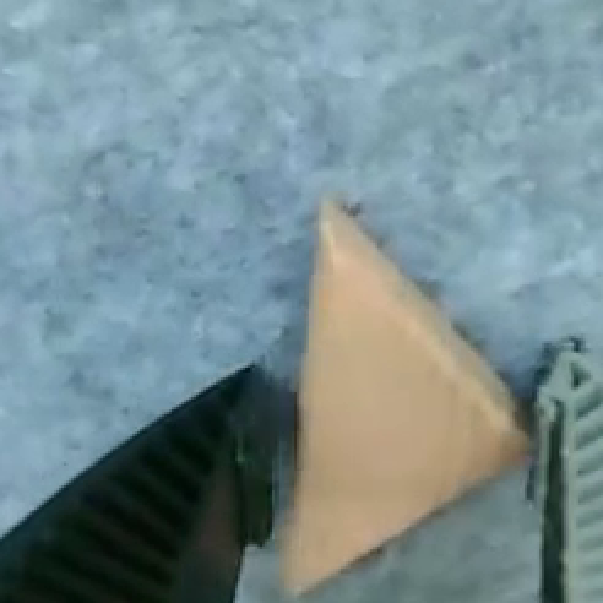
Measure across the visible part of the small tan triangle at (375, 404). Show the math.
Actual size: about 2.3 cm
Endpoints: (297, 396), (521, 421)
Apparent size = sqrt((521 - 297)^2 + (421 - 396)^2) = 225 px
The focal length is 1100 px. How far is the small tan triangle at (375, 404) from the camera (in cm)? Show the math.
Depth = focal length * actual size / apparent size = 1100 * 2.3 / 225 = 11.2 cm
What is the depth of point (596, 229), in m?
0.11
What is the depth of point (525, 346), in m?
0.12
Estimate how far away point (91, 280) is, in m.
0.11
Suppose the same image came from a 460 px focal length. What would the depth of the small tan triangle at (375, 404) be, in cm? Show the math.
Depth = focal length * actual size / apparent size = 460 * 2.3 / 225 = 4.7 cm
